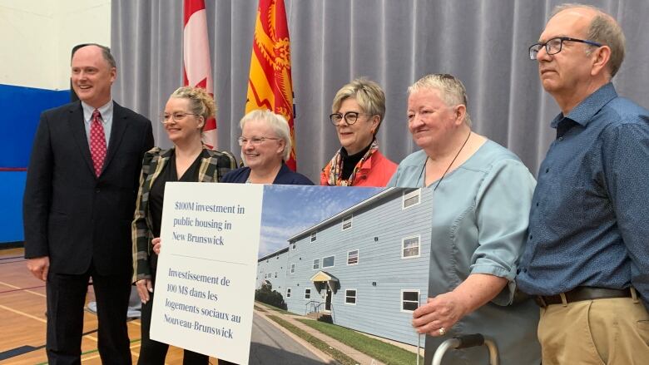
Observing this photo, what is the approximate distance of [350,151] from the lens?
2.46m

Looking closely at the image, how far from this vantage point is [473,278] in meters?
1.37

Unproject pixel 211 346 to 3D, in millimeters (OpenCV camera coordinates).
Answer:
(-339, 493, 1591)

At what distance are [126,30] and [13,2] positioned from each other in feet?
12.0

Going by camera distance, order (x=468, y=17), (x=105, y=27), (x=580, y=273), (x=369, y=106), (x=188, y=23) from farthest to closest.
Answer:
1. (x=105, y=27)
2. (x=188, y=23)
3. (x=468, y=17)
4. (x=369, y=106)
5. (x=580, y=273)

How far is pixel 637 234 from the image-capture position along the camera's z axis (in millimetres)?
1218

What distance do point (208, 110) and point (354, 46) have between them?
1.47 m

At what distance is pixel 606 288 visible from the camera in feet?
4.25

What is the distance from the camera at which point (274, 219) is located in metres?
1.52

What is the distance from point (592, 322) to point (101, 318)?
7.06 feet

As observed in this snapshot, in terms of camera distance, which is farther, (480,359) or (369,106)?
(369,106)

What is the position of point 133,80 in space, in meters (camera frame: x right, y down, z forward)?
(-1.81, -0.97, 5.02)

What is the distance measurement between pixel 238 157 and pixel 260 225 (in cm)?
272

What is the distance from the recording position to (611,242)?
4.23ft

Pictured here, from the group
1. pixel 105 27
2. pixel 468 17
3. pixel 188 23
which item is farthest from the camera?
pixel 105 27

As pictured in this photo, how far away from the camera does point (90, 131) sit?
253cm

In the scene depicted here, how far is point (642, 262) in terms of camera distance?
121cm

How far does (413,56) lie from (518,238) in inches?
83.9

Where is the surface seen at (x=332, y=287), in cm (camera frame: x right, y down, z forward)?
(2, 28, 140)

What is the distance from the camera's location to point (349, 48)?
12.0ft

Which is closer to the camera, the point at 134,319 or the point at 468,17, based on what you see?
the point at 468,17

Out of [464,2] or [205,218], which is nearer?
[205,218]

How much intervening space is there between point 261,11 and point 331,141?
0.99 meters
